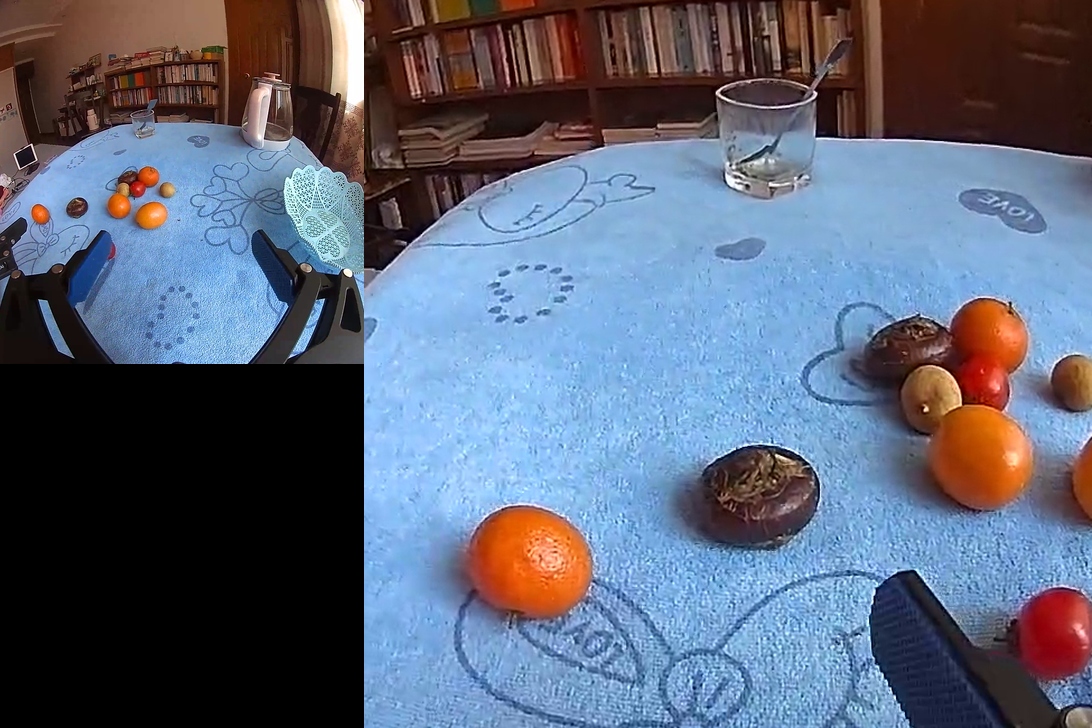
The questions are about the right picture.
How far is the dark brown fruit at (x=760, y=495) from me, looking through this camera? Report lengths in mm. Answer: 230 mm
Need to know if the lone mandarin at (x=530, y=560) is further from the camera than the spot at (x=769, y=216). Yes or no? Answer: no
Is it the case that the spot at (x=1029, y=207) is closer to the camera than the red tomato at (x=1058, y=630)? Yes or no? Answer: no
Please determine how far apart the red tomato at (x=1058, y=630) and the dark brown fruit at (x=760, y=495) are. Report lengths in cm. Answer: 11.0 cm
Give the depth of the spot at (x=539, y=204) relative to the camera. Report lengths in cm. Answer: 49.0 cm
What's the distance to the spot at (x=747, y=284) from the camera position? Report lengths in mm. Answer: 382 mm
